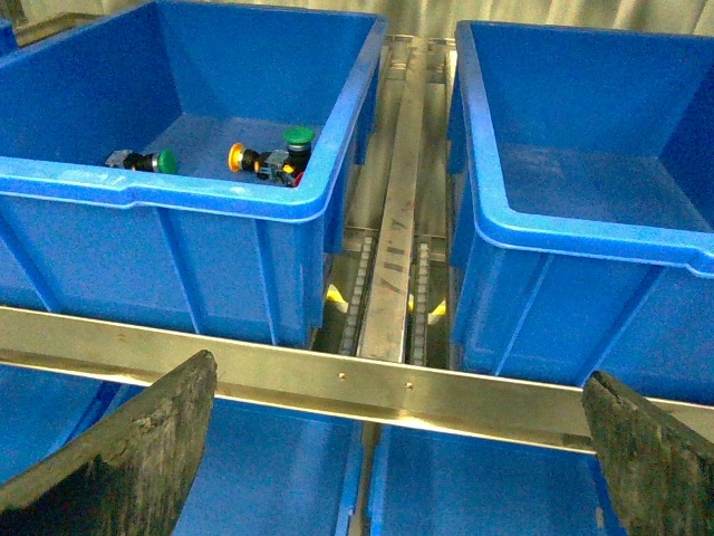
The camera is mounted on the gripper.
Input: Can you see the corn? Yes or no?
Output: No.
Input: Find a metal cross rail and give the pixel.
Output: x=369, y=374
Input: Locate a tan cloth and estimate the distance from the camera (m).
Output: I can't spot any tan cloth.
